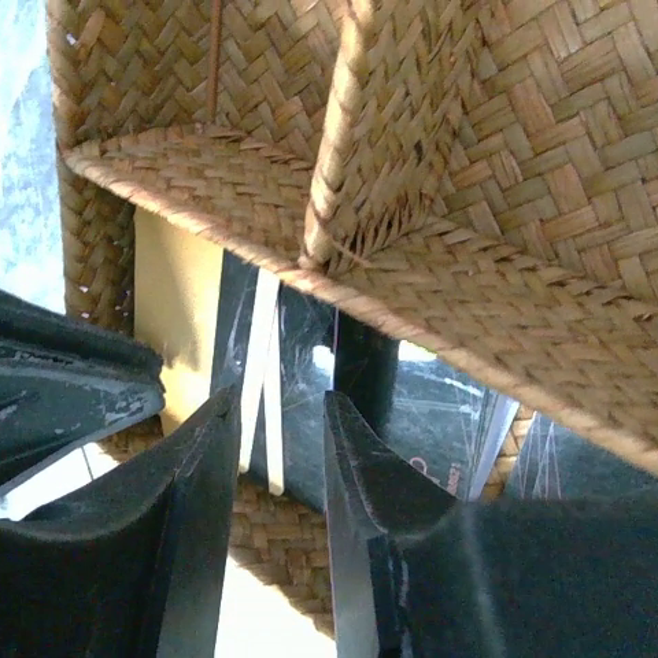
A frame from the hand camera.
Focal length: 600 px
Operator: Gripper needs to go left or right to reach the brown woven divided tray at (602,178)?
Robot: Right
Operator: Is the brown woven divided tray at (602,178) beyond where the jaws end up after a 6.2 centimetres advance along their pointing direction? Return a boolean.
Robot: False
